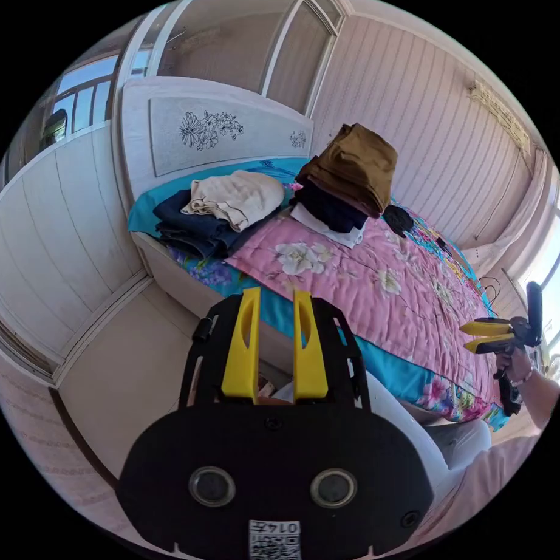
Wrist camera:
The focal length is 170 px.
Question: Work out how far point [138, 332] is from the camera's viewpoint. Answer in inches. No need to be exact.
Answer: 31 inches from the camera.

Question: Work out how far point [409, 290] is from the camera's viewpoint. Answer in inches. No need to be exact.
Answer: 21 inches from the camera.

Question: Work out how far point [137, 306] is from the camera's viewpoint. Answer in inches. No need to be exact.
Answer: 35 inches from the camera.

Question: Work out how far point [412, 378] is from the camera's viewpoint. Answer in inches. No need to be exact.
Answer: 14 inches from the camera.

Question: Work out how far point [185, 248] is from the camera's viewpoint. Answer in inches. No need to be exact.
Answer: 18 inches from the camera.

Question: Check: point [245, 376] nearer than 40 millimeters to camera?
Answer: nope

